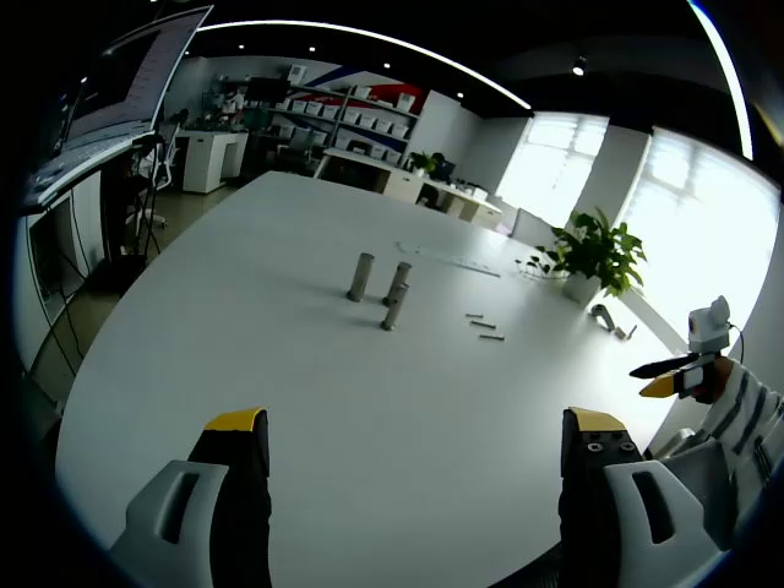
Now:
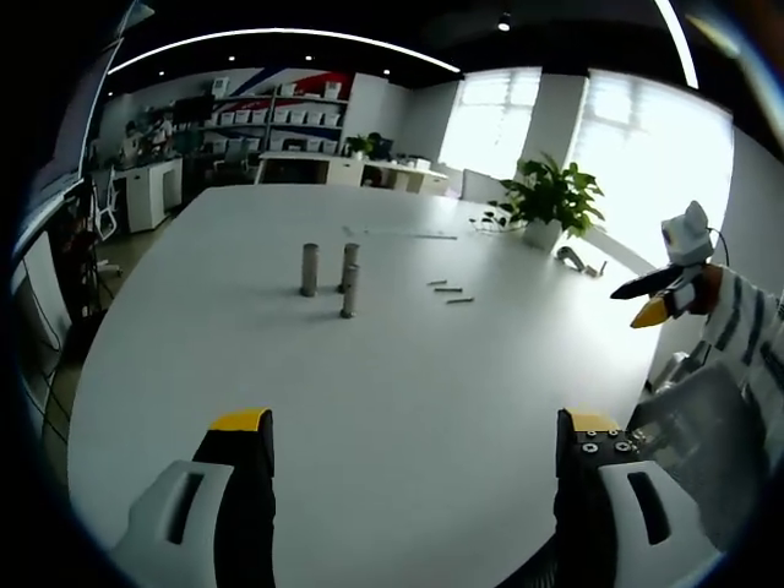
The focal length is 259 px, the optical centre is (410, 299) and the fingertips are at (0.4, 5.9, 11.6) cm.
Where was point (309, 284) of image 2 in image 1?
[357, 291]
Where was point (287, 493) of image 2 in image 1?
[288, 489]
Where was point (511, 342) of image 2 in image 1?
[532, 387]
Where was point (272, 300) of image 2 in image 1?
[316, 298]
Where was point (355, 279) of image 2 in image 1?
[402, 297]
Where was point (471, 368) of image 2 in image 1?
[491, 403]
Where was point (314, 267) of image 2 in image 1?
[366, 276]
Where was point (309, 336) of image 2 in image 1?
[343, 341]
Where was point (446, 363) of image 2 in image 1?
[469, 393]
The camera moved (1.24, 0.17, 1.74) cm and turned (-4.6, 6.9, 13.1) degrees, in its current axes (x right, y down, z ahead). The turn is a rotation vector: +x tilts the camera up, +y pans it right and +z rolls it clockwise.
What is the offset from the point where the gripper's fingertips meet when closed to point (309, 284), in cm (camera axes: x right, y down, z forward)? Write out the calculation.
Match in image 1: (357, 291)
Lens distortion: too large to triangulate
Depth by eye ≈ 30.9 cm
Right of the camera ≈ -12.7 cm
Down from the camera ≈ -1.9 cm
From the fingertips = (right, down, depth) − fingertips = (-12.7, -1.9, 30.9) − (0.4, 5.9, 11.6) = (-13.1, -7.8, 19.3) cm
Between the fingers? no
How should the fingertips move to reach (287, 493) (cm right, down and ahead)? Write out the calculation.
Match in image 1: (288, 489)
Lens distortion: too large to triangulate
Depth by eye ≈ 12.4 cm
Right of the camera ≈ -8.3 cm
Down from the camera ≈ 13.1 cm
From the fingertips = (right, down, depth) − fingertips = (-8.3, 13.1, 12.4) − (0.4, 5.9, 11.6) = (-8.7, 7.2, 0.8) cm
Between the fingers? no
